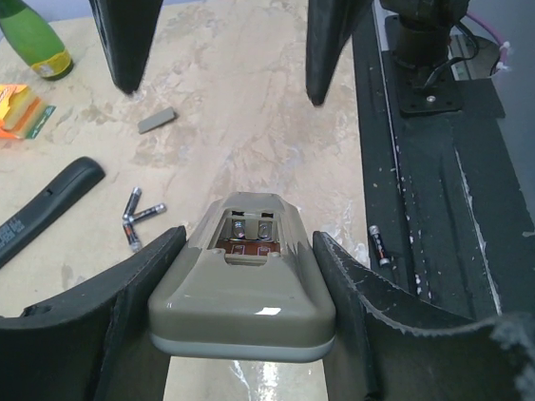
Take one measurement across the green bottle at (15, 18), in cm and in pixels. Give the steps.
Actual span ≈ 5.3 cm
Opposite edges: (2, 30), (28, 7)
Span in the image = sqrt((28 - 2)^2 + (30 - 7)^2) = 35 px
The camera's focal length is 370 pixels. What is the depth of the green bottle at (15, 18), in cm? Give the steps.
Distance = focal length * actual span / span in the image = 370 * 5.3 / 35 = 56.0 cm
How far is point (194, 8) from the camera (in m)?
0.685
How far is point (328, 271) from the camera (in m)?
0.113
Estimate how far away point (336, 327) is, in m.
0.099
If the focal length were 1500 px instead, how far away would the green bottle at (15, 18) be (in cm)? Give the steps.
Distance = focal length * actual span / span in the image = 1500 * 5.3 / 35 = 227.1 cm
